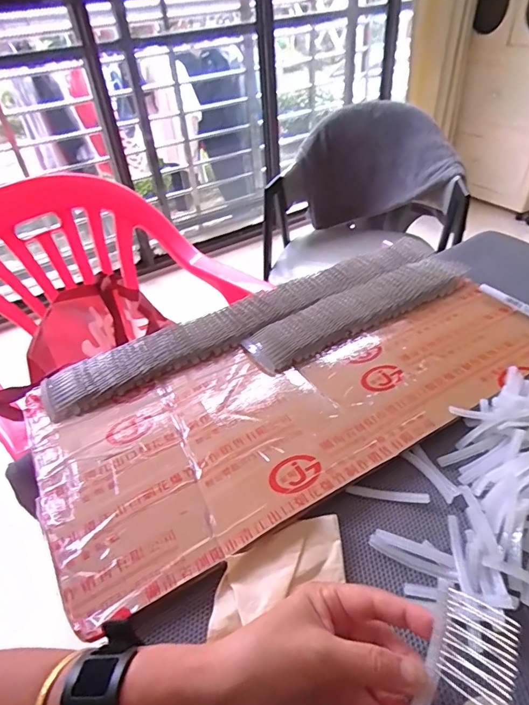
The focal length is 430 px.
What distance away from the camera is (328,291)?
0.57 meters

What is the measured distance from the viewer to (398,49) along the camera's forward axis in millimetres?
2249

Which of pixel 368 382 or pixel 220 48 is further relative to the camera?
pixel 220 48

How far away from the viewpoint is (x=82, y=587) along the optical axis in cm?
31.4

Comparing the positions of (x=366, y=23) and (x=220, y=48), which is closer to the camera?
(x=220, y=48)

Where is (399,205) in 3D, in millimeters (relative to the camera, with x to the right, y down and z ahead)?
(419, -455, 1330)

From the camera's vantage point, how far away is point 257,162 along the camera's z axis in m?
2.29

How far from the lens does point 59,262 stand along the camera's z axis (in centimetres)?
96.1

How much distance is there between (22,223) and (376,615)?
0.89 metres

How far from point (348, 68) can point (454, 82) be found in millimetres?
556

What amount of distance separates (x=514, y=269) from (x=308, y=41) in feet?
6.86

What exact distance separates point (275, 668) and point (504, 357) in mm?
374

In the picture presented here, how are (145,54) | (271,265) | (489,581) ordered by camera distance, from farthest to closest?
1. (145,54)
2. (271,265)
3. (489,581)

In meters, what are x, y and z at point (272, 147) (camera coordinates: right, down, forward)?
(0.041, -1.072, 2.247)

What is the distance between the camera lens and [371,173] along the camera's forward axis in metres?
1.37

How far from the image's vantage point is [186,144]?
2.08 m

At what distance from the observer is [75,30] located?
1.71 metres

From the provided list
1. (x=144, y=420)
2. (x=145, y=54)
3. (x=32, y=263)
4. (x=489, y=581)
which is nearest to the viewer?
(x=489, y=581)

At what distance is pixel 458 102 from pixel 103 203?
2.14 meters

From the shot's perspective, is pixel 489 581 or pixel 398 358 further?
pixel 398 358

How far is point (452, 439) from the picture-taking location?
1.292ft

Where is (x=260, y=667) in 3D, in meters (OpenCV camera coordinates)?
(-0.002, 0.161, 0.220)

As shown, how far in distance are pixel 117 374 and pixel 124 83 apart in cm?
192.3
